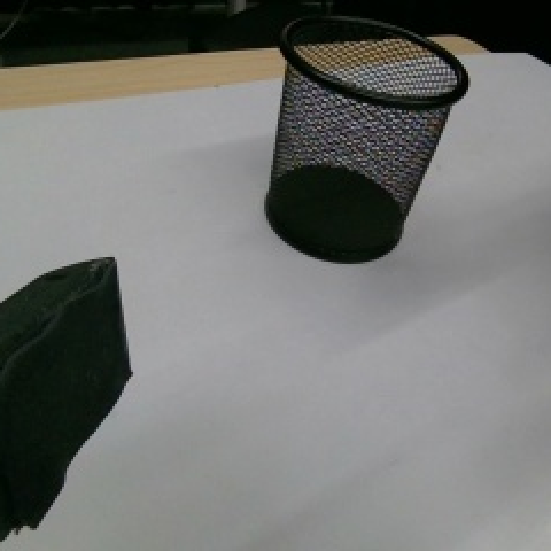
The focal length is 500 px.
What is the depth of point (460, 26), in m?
0.757
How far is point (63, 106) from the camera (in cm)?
32.1
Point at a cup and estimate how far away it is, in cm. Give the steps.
Pixel: (338, 152)
Endpoints: (277, 134), (435, 147)
Apparent span = √((435 - 277)² + (147 - 134)²) = 159 px
Actual span ≈ 7.7 cm
Distance from the camera = focal length · actual span / apparent span = 500 · 7.7 / 159 = 24.2 cm
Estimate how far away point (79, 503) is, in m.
0.162
